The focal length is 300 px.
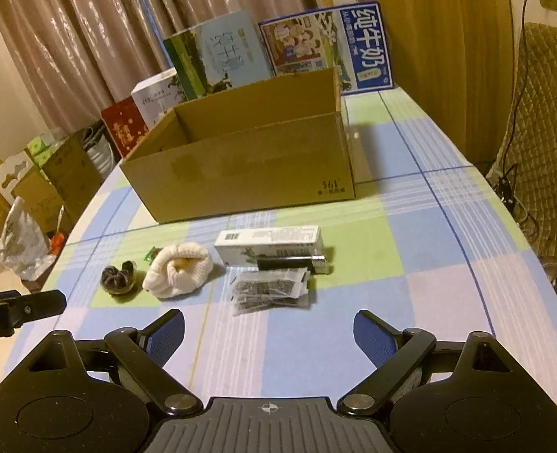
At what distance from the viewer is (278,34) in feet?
1.949

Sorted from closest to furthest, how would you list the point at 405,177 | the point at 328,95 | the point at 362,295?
1. the point at 362,295
2. the point at 405,177
3. the point at 328,95

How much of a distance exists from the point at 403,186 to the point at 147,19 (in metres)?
1.543

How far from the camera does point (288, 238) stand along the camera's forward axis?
333 millimetres

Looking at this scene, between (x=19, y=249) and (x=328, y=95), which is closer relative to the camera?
(x=328, y=95)

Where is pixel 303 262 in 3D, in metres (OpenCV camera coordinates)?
(0.027, 0.039, 0.329)

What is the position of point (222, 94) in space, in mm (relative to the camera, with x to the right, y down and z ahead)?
(-103, -250, 529)

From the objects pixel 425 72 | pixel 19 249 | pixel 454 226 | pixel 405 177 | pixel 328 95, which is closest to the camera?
pixel 454 226

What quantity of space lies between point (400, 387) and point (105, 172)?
5.914 ft

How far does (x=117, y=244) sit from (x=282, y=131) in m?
0.362

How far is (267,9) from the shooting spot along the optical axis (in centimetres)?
126.3

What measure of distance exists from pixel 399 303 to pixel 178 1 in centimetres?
164.7

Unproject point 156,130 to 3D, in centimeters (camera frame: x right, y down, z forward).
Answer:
(-22.1, -17.8, 50.6)

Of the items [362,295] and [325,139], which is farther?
[325,139]

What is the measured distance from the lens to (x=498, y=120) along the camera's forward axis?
778mm

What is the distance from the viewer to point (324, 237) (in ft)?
1.222

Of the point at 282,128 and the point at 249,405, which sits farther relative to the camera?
the point at 282,128

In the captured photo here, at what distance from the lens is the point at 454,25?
59.7 cm

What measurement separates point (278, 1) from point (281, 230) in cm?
144.1

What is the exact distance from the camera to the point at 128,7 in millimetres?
1146

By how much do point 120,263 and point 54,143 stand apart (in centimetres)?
129.2

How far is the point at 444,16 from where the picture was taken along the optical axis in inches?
22.99

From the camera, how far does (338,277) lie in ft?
1.057
